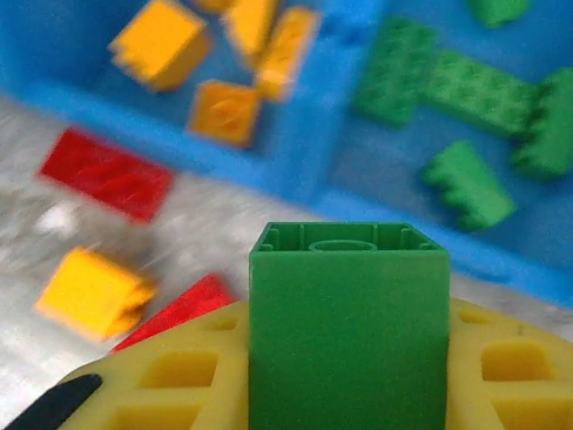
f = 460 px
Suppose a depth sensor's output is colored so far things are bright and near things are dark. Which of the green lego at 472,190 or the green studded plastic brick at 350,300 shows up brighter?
the green lego

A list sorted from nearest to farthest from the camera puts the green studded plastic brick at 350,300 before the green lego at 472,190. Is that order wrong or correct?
correct

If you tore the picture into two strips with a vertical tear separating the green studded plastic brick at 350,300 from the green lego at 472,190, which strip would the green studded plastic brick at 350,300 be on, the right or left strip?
left

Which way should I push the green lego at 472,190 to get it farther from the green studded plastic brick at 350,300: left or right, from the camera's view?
right

